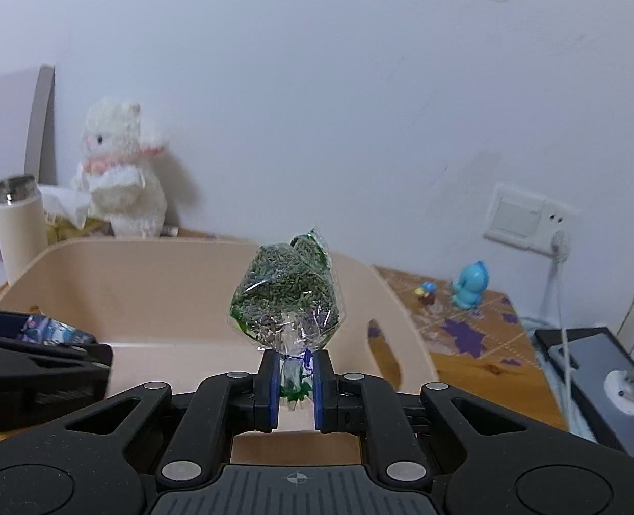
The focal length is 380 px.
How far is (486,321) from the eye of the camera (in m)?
0.510

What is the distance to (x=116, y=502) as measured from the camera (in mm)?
43

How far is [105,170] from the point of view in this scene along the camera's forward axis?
18.70 inches

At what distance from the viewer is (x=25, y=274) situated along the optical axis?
0.239 meters

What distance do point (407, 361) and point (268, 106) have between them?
16.80 inches

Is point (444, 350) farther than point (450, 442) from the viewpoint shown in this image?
Yes

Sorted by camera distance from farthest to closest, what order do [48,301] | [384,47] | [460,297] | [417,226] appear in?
[417,226] → [460,297] → [384,47] → [48,301]

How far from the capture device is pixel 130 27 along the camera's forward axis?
0.487m

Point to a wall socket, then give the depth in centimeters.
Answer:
(528, 217), 54.4 centimeters

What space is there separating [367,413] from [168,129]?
595mm

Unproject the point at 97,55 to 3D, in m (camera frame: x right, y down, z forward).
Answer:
(-0.372, -0.355, 0.510)

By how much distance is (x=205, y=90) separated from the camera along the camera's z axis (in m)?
0.528

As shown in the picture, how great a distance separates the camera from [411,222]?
0.580m

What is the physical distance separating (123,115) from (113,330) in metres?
0.312

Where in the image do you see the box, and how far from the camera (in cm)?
(51,332), 17.0 cm

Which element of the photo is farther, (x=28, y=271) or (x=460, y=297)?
(x=460, y=297)

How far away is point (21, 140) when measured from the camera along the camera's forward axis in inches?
20.02

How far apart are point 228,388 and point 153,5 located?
2.053 feet

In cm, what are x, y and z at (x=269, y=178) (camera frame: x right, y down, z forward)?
(-7.2, -12.2, 57.9)
